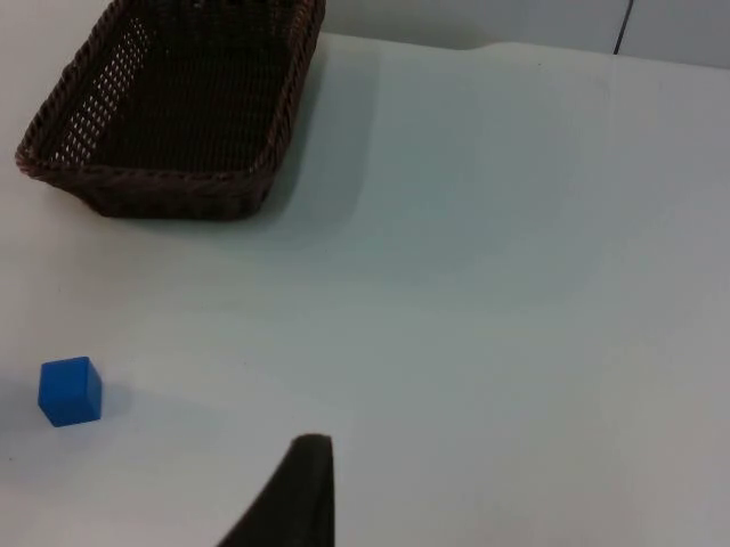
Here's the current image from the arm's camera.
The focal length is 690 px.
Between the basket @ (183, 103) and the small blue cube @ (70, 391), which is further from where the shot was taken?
Of the small blue cube @ (70, 391) and the basket @ (183, 103), the one sitting further away is the basket.
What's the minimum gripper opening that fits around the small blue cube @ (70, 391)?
A grasp on the small blue cube @ (70, 391) requires a jaw opening of about 0.038 meters.
